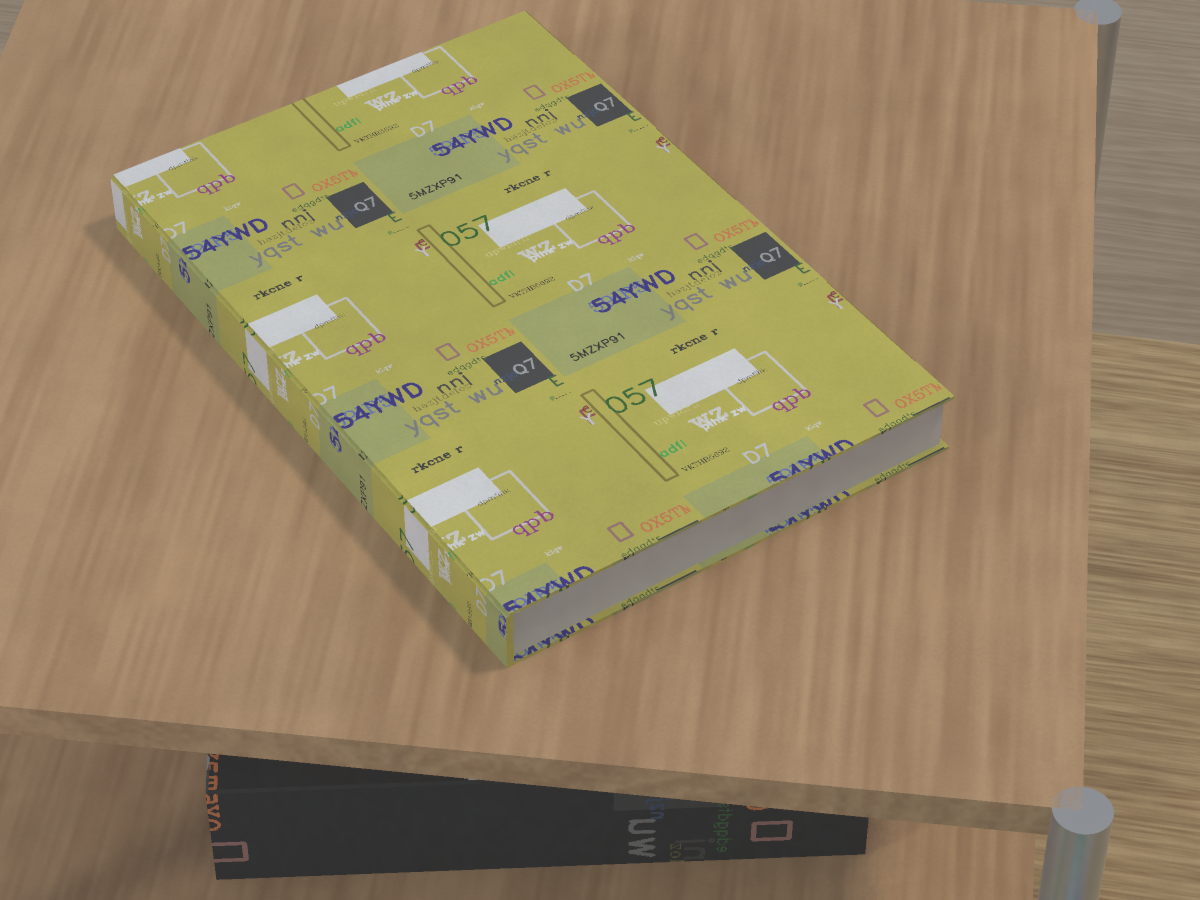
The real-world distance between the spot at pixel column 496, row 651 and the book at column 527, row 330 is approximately 9.7 cm.
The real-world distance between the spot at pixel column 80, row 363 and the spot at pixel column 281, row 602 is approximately 10.3 cm.
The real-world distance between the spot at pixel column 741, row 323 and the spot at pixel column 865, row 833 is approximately 16.0 cm.
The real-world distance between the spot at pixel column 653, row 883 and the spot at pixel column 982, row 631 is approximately 16.3 cm.
